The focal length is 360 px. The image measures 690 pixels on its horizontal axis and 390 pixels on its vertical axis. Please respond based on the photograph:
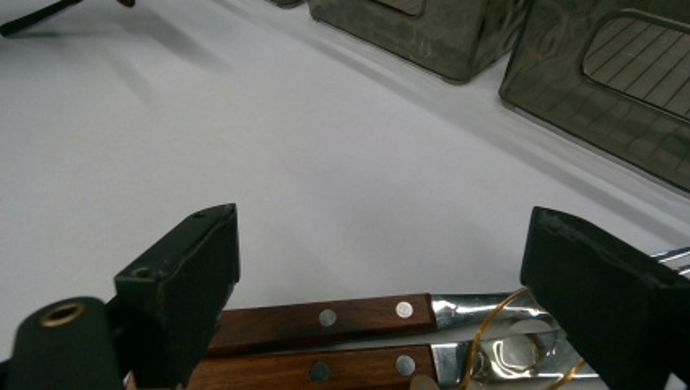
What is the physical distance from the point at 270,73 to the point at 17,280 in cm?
17.2

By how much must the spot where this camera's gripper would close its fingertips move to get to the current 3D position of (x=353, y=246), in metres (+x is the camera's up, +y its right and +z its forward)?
(-0.015, -0.005, 0.036)

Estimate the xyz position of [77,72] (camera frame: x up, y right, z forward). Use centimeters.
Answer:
(8.9, -19.4, 25.5)

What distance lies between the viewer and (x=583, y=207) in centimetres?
15.5

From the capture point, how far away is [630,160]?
0.166 meters

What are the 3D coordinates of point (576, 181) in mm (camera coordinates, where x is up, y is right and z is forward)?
(6, 109, 165)

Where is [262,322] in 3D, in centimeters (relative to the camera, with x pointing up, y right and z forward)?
(-4.4, -2.8, 12.1)

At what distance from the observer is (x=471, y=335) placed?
4.77 inches

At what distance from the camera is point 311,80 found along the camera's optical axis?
0.750 ft

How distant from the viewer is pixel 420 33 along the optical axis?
8.41 inches

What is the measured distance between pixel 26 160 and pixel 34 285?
9.1 cm

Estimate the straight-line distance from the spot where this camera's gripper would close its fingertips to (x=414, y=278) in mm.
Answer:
41

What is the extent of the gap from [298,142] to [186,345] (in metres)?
0.138

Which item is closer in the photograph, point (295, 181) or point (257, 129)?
point (295, 181)

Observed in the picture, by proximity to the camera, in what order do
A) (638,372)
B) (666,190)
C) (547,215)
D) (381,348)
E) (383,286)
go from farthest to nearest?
(666,190), (383,286), (381,348), (547,215), (638,372)

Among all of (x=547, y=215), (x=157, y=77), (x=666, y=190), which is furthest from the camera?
(x=157, y=77)

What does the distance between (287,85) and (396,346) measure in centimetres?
17.3

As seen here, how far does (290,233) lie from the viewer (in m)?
0.155

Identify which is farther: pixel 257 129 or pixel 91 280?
pixel 257 129

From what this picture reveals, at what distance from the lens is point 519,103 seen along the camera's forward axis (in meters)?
0.192

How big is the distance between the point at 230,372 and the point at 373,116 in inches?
5.76

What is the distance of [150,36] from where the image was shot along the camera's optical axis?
0.284 m

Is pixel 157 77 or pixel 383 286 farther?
pixel 157 77

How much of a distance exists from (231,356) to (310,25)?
0.247 m

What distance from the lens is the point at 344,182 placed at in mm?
171

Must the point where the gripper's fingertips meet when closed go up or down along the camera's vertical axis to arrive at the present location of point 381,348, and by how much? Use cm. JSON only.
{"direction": "down", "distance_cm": 4.3}

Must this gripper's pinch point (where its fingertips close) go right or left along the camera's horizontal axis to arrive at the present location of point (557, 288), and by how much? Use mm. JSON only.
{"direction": "right", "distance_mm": 39}
